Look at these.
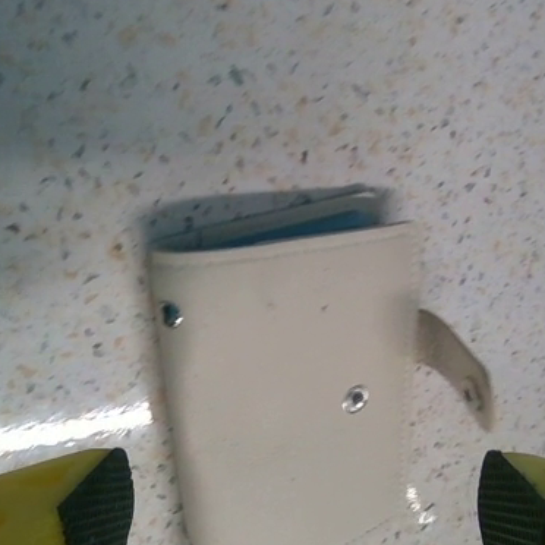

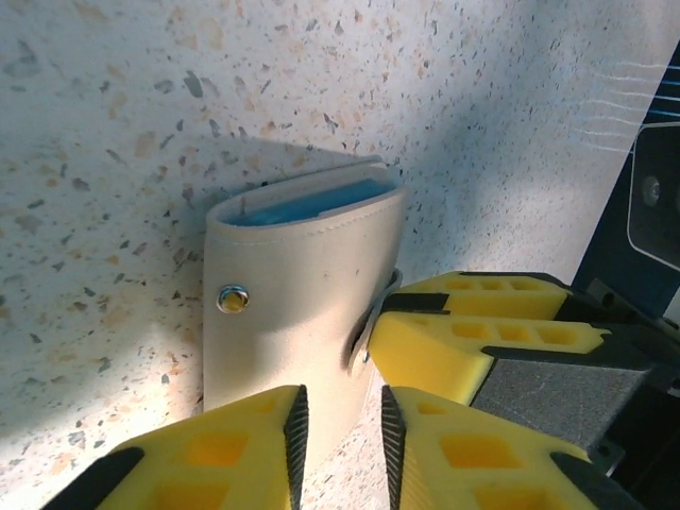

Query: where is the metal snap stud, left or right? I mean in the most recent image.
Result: left
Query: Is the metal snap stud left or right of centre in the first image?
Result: right
